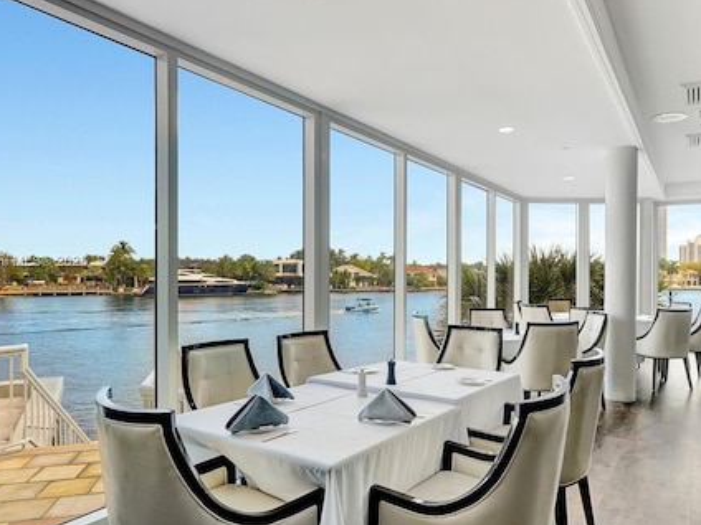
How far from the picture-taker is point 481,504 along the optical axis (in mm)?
1809

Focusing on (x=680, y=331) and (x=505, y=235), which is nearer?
(x=680, y=331)

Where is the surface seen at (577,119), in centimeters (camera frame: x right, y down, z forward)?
(199, -125, 467)

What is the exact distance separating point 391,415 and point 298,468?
1.74 feet

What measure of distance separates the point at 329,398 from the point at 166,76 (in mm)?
2133

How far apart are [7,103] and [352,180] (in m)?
2.98

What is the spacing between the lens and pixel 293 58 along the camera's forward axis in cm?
359

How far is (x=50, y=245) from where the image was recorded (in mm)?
3184

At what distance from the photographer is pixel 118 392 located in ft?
11.5

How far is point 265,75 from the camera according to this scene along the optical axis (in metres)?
3.93

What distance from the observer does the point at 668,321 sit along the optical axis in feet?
20.1

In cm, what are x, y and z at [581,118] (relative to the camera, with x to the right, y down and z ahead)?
(199, -125, 461)

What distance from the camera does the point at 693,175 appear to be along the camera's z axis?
26.6ft

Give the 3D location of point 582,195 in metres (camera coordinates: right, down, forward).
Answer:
(4.00, -1.15, 9.18)

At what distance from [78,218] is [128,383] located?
1.02 metres

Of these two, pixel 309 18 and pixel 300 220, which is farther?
pixel 300 220

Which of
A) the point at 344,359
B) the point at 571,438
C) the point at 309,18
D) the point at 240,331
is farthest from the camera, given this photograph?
the point at 344,359

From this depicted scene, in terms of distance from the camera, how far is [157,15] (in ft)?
10.2

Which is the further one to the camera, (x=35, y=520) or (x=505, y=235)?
(x=505, y=235)

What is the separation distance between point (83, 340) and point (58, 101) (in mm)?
1345

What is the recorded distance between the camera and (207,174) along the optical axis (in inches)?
158

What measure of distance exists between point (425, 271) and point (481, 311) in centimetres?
85

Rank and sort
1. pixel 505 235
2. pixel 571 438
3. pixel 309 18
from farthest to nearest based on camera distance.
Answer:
pixel 505 235 → pixel 309 18 → pixel 571 438
